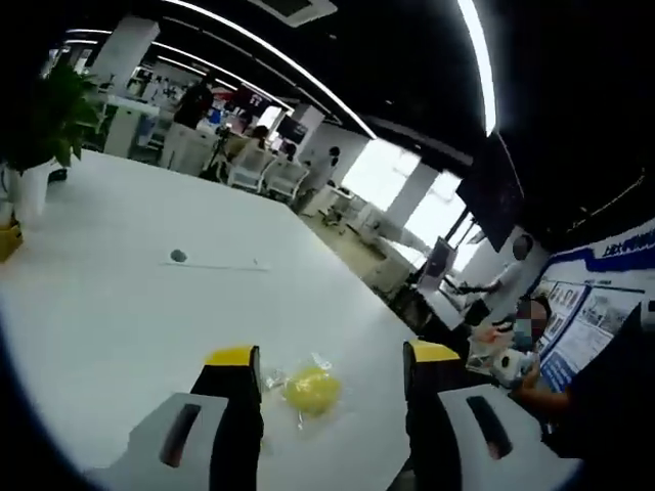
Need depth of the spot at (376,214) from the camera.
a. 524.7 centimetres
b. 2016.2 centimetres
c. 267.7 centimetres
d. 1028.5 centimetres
a. 524.7 centimetres
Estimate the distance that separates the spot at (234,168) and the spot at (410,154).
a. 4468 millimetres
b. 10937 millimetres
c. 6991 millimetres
a. 4468 millimetres
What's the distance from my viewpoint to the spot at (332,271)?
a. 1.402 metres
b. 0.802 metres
b. 0.802 metres
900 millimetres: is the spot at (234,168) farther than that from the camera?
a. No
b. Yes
b. Yes
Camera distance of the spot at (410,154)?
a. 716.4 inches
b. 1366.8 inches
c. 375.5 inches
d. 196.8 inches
d. 196.8 inches
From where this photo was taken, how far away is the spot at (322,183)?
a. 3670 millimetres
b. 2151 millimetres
a. 3670 millimetres
